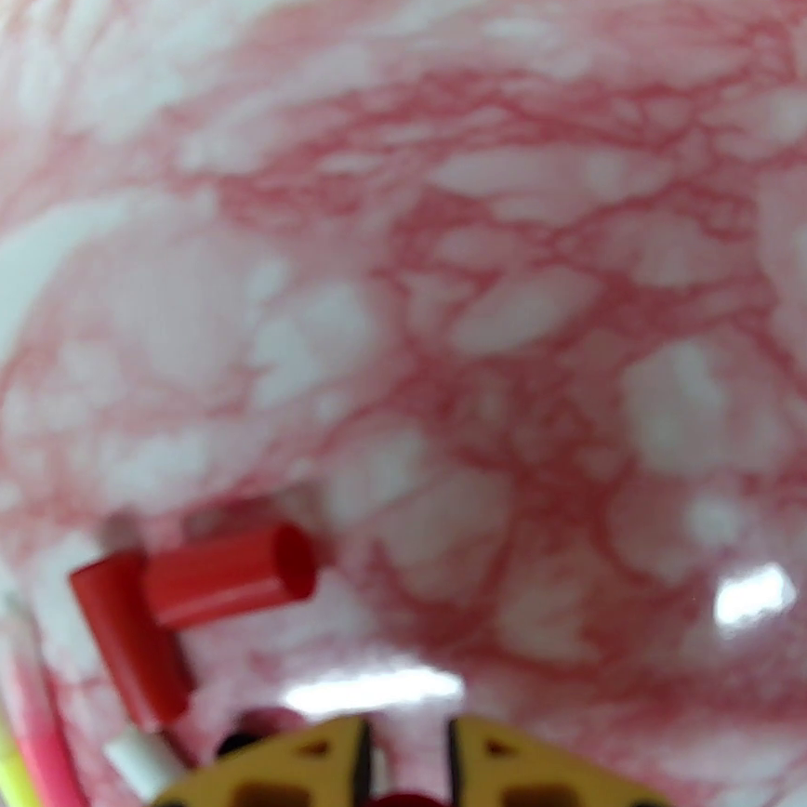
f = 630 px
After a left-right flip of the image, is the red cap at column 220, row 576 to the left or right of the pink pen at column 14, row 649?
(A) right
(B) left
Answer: B
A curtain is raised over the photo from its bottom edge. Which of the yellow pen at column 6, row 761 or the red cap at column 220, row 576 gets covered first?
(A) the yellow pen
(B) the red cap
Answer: A
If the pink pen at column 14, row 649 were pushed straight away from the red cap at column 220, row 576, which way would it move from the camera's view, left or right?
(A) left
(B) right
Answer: A
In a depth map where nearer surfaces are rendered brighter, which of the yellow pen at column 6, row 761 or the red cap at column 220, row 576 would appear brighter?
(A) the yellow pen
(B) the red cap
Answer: B
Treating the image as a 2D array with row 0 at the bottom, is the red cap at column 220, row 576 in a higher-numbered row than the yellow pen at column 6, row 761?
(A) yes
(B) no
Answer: A
